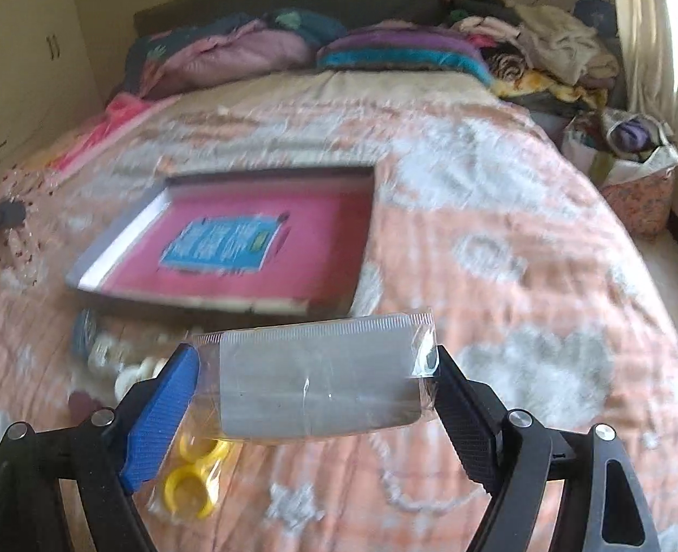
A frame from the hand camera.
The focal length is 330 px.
Input: camera to the point at (65, 126) longer than camera to the grey card at (320, 379)? Reply YES or NO.
Output: YES
Input: Quick one: depth of the point at (150, 80)? In inches, please. No need to be exact. Spell it out.
Output: forty-two inches
Input: Between the point at (398, 419) and the point at (190, 249), which is nearer the lens?
Output: the point at (398, 419)
Input: As seen in the photo, which lies farther from the camera: the point at (184, 325) or the point at (519, 138)?
Output: the point at (519, 138)
Input: How far back from the lens is the point at (175, 390)? In inches, please. No need to be exact. Spell it out.
Output: three inches
